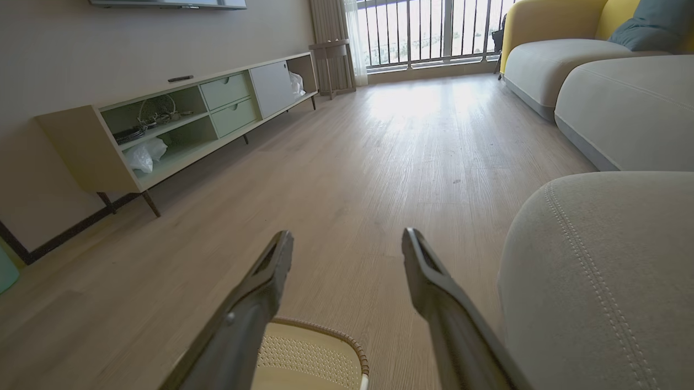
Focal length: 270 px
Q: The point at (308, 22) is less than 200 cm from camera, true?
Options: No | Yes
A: No
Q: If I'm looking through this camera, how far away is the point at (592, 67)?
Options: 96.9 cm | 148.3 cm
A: 96.9 cm
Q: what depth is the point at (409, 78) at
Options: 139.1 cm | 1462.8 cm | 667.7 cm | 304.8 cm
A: 304.8 cm
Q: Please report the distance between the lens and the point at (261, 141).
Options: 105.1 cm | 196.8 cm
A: 196.8 cm
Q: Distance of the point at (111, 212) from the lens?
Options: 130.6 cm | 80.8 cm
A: 130.6 cm
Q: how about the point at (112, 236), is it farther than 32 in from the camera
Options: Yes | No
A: Yes
